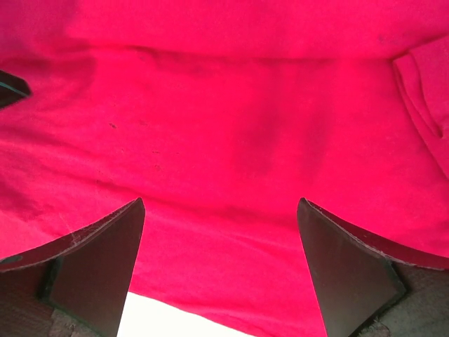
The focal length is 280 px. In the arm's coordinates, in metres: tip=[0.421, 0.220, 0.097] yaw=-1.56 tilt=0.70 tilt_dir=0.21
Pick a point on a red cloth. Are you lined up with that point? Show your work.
Red cloth: pixel (269, 105)
Where the gripper would land if lowered vertically: (236, 177)
Gap right in the picture: about 0.026 m
Gap up in the picture: about 0.058 m
Picture right, in the arm's axes = (cos(yaw), sin(yaw)) = (cos(-1.56), sin(-1.56)) = (0.011, -1.000)
Picture up, in the arm's axes = (-sin(yaw), cos(yaw)) = (1.000, 0.011)
Move = gap right * picture right + gap up * picture up = 0.026 * (0.011, -1.000) + 0.058 * (1.000, 0.011) = (0.058, -0.025) m
New position = tip + move = (0.421, 0.220) + (0.058, -0.025) = (0.479, 0.195) m
Length of the move = sqrt(0.058^2 + (-0.025)^2) = 0.063 m
Lined up (within 0.02 m)? 0.063 >= 0.02, so no
